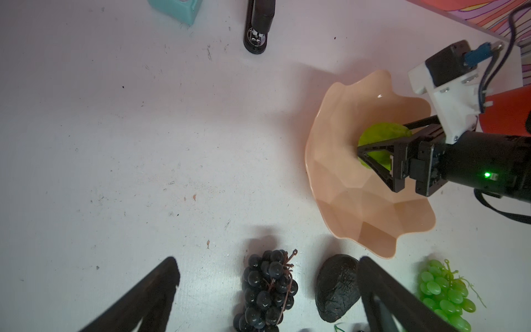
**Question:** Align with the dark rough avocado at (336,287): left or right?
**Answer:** right

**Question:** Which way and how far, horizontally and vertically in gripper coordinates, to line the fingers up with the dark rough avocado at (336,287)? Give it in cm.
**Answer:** 9.8 right / 17.1 down

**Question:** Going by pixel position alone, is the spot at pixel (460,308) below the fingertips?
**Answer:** yes

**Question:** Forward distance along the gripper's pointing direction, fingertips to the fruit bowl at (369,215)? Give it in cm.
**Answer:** 17.5

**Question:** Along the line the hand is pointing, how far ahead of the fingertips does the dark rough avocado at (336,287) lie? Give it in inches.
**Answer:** 3.8

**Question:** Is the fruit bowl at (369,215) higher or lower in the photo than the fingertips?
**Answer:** higher

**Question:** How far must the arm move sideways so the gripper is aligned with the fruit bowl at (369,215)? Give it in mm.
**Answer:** 172 right

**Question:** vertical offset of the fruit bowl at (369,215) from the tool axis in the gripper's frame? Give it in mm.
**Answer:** 121 down

